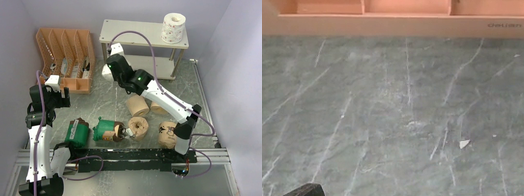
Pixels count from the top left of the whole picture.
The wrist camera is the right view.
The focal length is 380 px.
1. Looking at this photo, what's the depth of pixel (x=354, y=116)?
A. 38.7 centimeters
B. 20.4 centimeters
A.
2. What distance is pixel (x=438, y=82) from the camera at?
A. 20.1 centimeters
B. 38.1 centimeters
B.
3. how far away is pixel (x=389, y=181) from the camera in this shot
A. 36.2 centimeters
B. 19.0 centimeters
A.
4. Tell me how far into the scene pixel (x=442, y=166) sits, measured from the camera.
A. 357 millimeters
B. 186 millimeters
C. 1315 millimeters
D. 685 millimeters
A.
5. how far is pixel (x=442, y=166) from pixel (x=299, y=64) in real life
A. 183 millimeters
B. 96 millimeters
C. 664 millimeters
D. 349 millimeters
A.
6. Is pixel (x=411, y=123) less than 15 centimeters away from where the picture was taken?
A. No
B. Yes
A.
